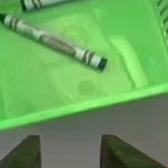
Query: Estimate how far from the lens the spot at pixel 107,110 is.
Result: It's roughly 24.2 centimetres from the lens.
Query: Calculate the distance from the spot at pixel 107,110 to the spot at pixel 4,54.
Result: It's about 8.6 centimetres.
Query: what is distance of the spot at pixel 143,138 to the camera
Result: Looks like 23.7 centimetres.
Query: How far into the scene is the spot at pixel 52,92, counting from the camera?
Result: Looks like 24.2 centimetres.
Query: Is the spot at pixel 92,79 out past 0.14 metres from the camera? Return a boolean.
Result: true
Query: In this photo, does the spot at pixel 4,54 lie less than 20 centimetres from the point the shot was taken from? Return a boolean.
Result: false
